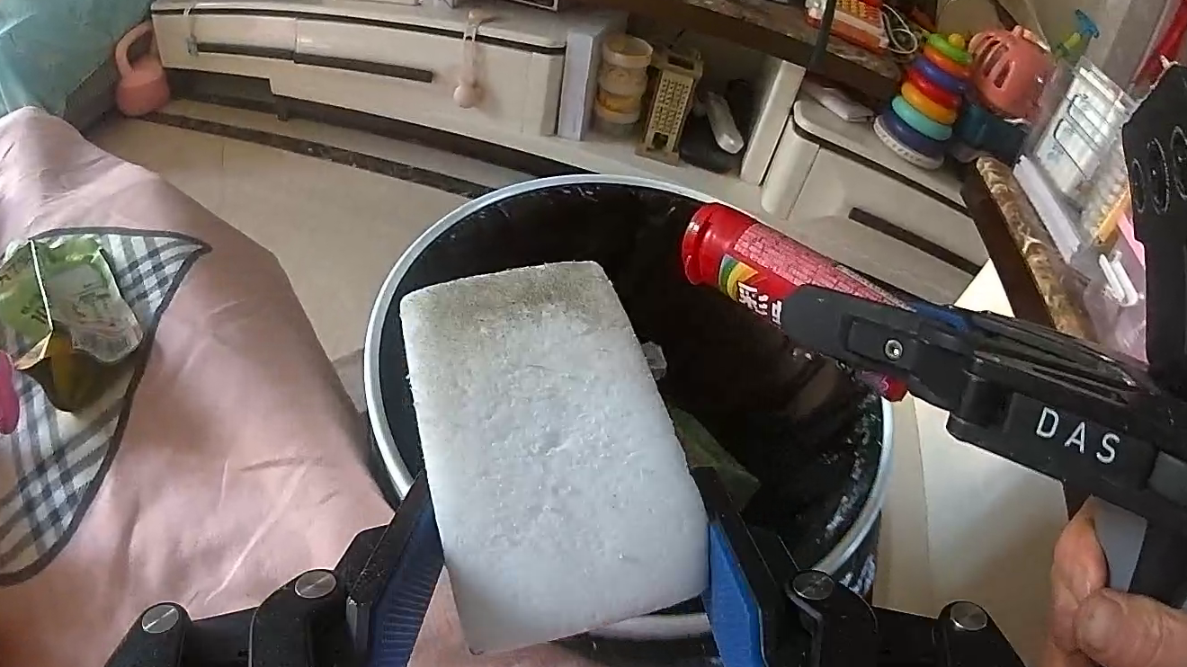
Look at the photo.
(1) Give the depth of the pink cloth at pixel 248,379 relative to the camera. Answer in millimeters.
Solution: Around 184 millimeters
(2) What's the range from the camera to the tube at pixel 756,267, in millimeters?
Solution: Around 170 millimeters
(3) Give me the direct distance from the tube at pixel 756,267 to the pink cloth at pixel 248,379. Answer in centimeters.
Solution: Around 18.4 centimeters
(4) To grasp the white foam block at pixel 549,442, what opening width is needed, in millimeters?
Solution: Around 47 millimeters
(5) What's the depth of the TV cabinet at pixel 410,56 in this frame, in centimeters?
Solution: Around 93.6 centimeters
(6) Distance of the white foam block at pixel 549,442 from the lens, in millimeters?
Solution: Around 99 millimeters
